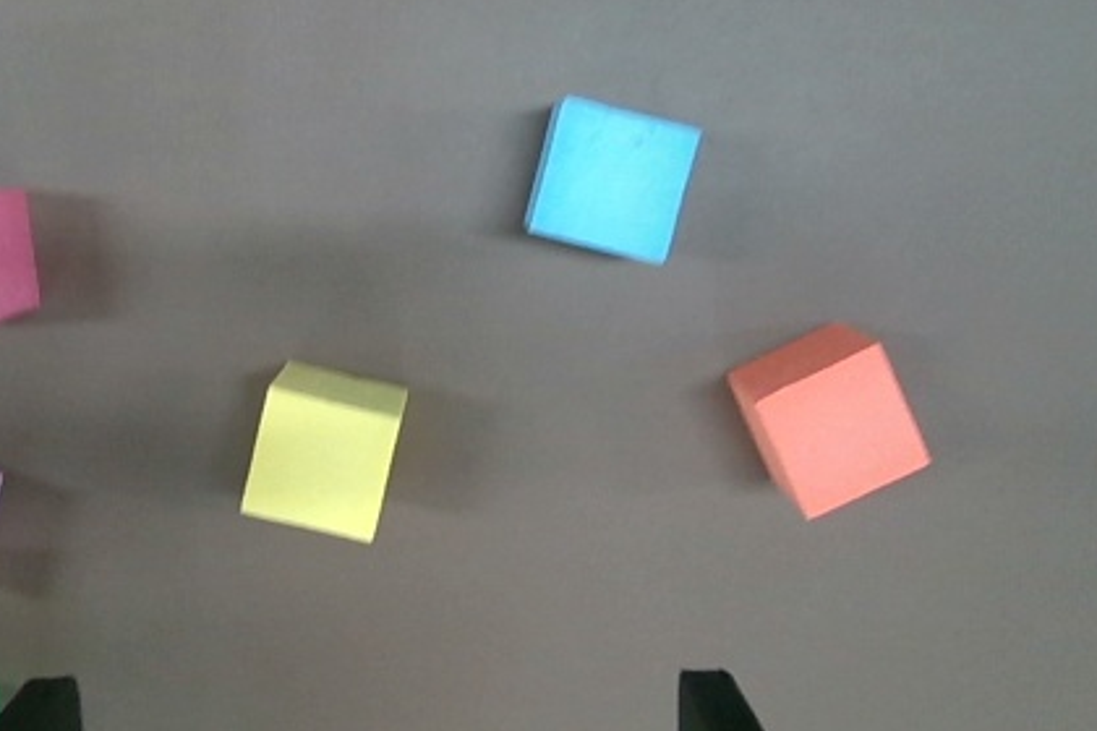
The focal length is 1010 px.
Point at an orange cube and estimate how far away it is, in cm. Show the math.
Pixel: (829, 419)
Opposite edges: (793, 339), (863, 493)
Apparent span = sqrt((863 - 793)**2 + (493 - 339)**2) = 169 px
True span ~ 8.1 cm
Distance from the camera = focal length * true span / apparent span = 1010 * 8.1 / 169 = 48.4 cm
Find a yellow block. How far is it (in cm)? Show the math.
Pixel: (325, 452)
Opposite edges: (257, 435), (389, 466)
Apparent span = sqrt((389 - 257)**2 + (466 - 435)**2) = 136 px
True span ~ 6.1 cm
Distance from the camera = focal length * true span / apparent span = 1010 * 6.1 / 136 = 45.3 cm
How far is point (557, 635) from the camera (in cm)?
53.3
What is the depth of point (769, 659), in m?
0.534
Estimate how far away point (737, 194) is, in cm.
49.4
